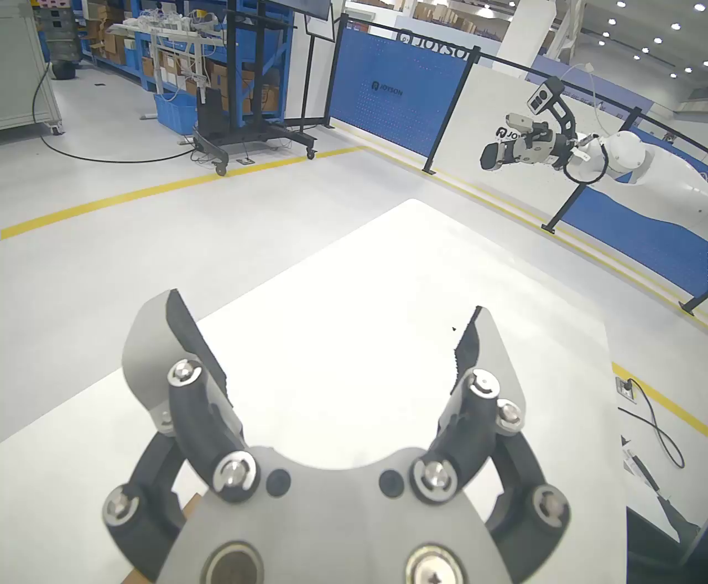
> The surface at column 179, row 180: more than 0.77 meters from the lens or not? (Y/N)
Y
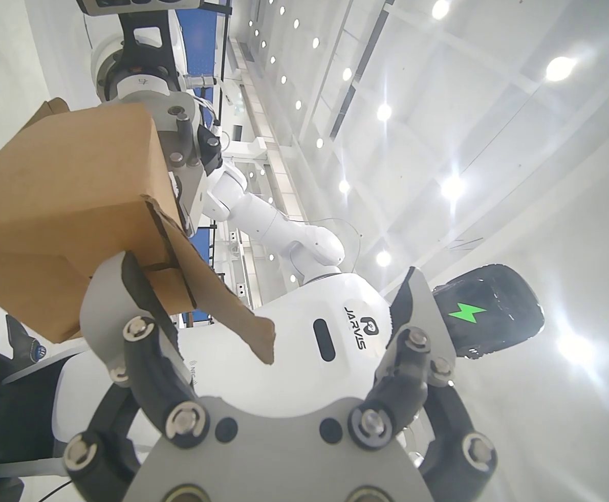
> The surface at column 473, row 392: more than 2 meters from the lens or not? (Y/N)
Y
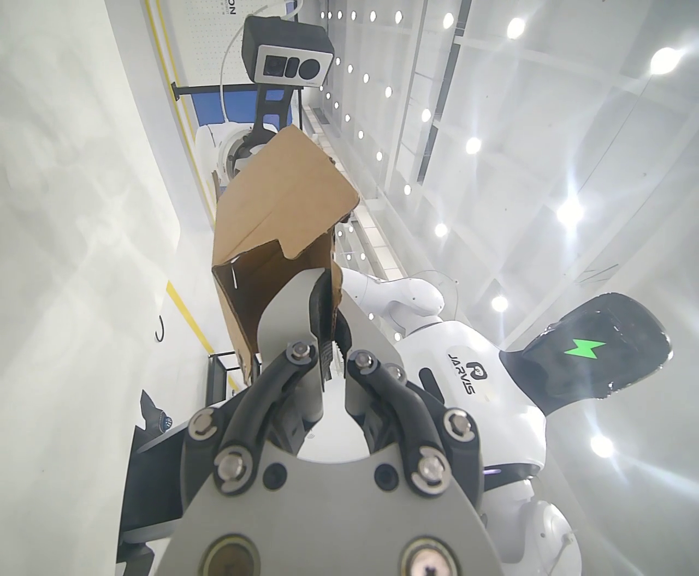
> The surface at column 597, row 512: more than 7 meters from the lens or not? (Y/N)
N
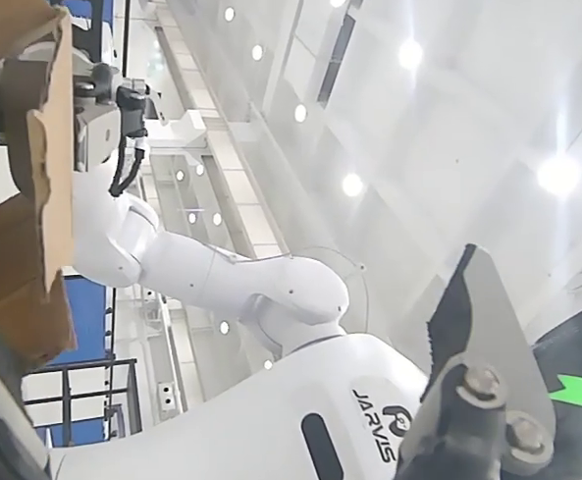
> The surface at column 297, row 20: more than 3.3 meters from the lens or not? (Y/N)
Y
